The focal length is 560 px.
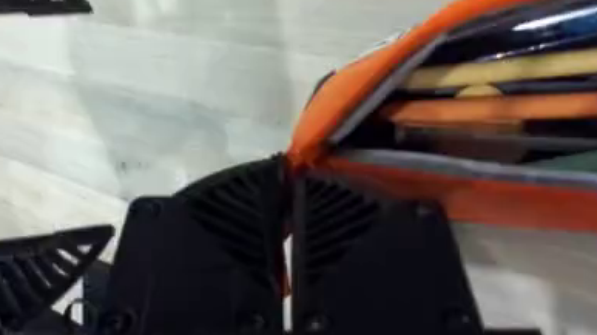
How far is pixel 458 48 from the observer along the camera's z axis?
0.245 metres

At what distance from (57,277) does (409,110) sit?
165 millimetres

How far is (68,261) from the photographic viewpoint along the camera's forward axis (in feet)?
0.766

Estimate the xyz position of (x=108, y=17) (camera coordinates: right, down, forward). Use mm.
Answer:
(-146, -115, 422)

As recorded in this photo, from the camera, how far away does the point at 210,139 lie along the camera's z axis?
0.395 meters

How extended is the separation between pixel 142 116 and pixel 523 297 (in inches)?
11.22

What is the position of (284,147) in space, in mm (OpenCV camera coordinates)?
(-9, -13, 365)

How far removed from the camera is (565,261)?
29.3 centimetres

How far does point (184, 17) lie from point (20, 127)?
221mm

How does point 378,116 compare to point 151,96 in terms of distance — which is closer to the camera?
point 378,116

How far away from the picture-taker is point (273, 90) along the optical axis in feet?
1.182

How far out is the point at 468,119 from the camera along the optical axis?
0.246m

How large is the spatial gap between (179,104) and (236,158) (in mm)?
60

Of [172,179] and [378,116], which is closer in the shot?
[378,116]

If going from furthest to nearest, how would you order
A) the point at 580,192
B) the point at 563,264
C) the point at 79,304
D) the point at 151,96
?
the point at 79,304
the point at 151,96
the point at 563,264
the point at 580,192

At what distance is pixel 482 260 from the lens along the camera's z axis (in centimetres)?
31.5

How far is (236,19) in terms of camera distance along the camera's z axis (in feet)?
1.193
